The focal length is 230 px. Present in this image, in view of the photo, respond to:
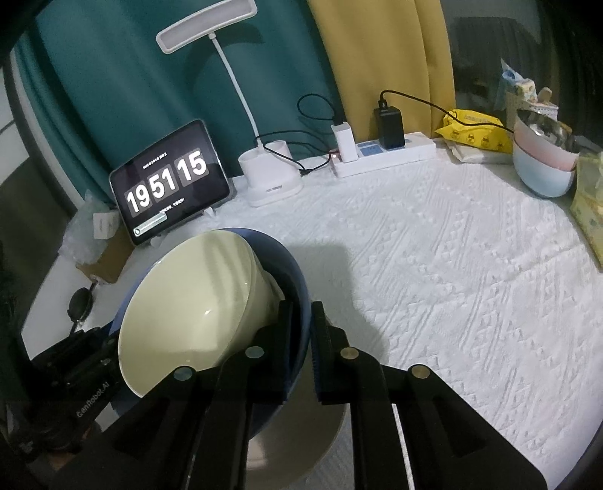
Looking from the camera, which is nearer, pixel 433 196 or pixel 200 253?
pixel 200 253

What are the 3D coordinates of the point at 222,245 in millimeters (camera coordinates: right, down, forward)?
(-55, -1, 161)

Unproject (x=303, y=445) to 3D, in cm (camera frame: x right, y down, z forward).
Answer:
(0.4, 13.5, 11.4)

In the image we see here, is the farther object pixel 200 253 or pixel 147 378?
pixel 200 253

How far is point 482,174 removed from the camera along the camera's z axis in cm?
26.6

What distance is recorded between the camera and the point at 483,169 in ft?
0.889

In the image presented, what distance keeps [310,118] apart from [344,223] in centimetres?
23.3

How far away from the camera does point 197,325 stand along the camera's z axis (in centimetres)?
17.6

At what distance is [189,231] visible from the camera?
395mm

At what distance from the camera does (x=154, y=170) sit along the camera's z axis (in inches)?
14.86

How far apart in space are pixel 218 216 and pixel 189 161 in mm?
125

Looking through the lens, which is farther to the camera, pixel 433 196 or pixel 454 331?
pixel 433 196

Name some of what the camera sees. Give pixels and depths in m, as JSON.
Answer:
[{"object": "power strip", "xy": [384, 155], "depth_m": 0.339}, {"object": "cream bowl", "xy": [189, 302], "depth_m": 0.175}, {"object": "yellow pack", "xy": [475, 128], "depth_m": 0.258}]

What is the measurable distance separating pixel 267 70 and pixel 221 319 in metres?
0.385

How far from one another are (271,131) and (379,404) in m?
0.428

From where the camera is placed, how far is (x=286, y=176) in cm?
39.4

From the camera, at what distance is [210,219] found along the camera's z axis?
1.315 feet

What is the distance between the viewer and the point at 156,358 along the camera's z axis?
0.443ft
